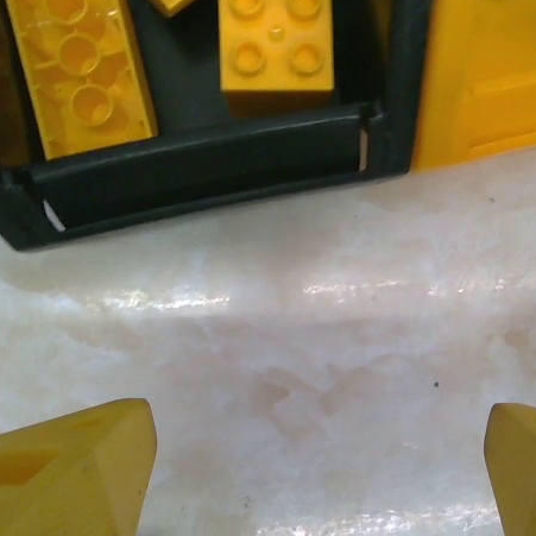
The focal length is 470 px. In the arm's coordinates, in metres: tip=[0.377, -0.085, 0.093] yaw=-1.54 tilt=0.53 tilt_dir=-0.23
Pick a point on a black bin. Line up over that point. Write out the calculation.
Black bin: at (193, 168)
Where the gripper would land: (287, 359)
Error right in the image ≈ -0.030 m
Error up in the image ≈ 0.060 m
Image right, in the arm's axes = (cos(yaw), sin(yaw)) = (cos(-1.54), sin(-1.54)) = (0.031, -1.000)
Image up, in the arm's axes = (-sin(yaw), cos(yaw)) = (1.000, 0.031)
Move = error right × image right + error up × image up = -0.030 × (0.031, -1.000) + 0.060 × (1.000, 0.031) = (0.059, 0.032) m
Goal = tip + move = (0.377, -0.085) + (0.059, 0.032) = (0.436, -0.053) m
Distance to move = √(0.059² + 0.032²) = 0.067 m
Lined up before moving (within 0.02 m)? 0.067 ≥ 0.02, so no
